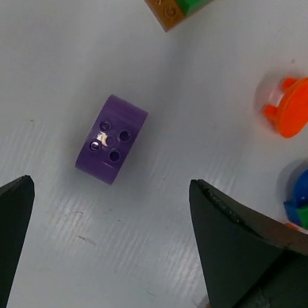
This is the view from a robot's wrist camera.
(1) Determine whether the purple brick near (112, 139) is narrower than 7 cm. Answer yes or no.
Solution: Yes
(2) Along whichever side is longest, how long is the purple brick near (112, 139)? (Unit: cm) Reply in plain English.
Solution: Best guess, 6.1 cm.
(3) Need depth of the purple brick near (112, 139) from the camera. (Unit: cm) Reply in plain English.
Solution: It's roughly 22.2 cm from the lens.
